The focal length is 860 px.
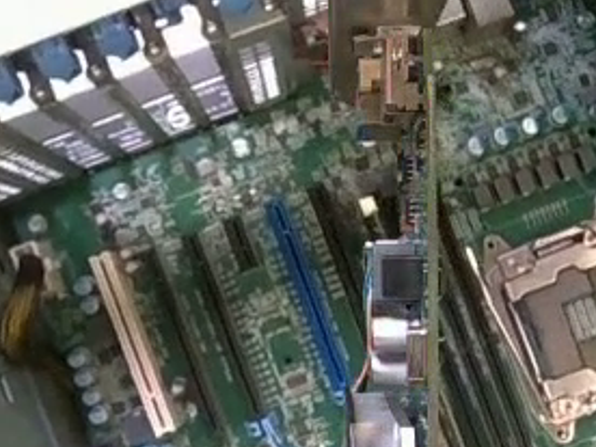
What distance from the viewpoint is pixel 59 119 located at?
313 millimetres

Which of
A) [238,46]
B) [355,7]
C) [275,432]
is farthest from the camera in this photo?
[275,432]

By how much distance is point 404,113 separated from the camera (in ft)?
0.542

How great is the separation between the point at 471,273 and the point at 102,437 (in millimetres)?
184

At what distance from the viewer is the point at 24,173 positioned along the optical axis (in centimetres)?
35.9

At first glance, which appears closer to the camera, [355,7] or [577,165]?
[355,7]

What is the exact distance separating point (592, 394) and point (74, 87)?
0.848 feet

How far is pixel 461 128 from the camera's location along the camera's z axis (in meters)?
0.395

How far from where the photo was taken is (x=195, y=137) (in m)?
0.400

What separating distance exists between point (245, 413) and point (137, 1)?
0.668ft

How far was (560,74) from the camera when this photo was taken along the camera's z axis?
39.7 centimetres

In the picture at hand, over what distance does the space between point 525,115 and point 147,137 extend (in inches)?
6.72

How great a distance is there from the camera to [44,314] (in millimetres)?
392

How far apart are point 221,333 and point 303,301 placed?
0.041 metres

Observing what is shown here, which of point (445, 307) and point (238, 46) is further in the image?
point (445, 307)

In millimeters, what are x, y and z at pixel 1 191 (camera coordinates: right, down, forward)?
(-126, -13, 370)

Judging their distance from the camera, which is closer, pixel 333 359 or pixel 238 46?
pixel 238 46

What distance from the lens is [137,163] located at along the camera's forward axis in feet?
1.308

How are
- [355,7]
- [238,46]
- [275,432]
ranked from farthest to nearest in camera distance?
[275,432], [238,46], [355,7]

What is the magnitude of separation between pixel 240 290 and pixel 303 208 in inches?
1.86

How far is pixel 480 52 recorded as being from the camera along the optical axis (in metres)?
0.399

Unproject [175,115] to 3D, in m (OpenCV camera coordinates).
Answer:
(-0.050, -0.044, 0.361)

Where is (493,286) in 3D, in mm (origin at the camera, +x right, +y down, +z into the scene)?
(89, 29, 387)
